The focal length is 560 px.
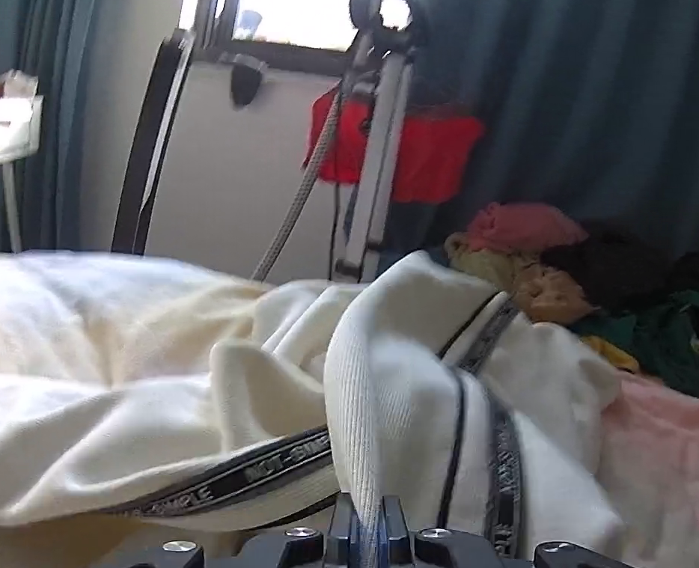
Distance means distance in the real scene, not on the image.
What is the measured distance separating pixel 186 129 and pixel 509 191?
99.9 centimetres

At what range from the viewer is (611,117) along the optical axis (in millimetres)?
1437

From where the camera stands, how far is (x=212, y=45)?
5.418ft

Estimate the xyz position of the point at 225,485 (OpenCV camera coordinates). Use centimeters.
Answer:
(-4.7, 7.4, 19.4)

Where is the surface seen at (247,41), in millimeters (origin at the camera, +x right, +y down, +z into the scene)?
(-321, -772, 1625)

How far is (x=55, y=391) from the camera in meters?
0.264

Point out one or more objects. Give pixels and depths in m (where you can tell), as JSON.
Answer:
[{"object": "garment steamer stand", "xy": [379, 115], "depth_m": 1.021}, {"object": "cream garment", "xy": [79, 377]}]

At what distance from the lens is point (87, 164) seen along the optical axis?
5.561 ft

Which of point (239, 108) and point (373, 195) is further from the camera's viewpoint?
point (239, 108)

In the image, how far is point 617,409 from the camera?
1.514ft

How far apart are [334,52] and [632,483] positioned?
4.964 ft

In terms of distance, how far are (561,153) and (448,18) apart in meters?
0.492

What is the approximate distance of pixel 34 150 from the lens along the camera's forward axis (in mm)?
1465

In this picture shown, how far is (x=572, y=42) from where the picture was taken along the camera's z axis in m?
1.388

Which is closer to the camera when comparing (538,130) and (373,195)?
(373,195)

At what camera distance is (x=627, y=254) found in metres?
1.208

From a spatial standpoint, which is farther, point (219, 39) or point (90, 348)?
point (219, 39)

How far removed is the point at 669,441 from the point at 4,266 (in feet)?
2.186
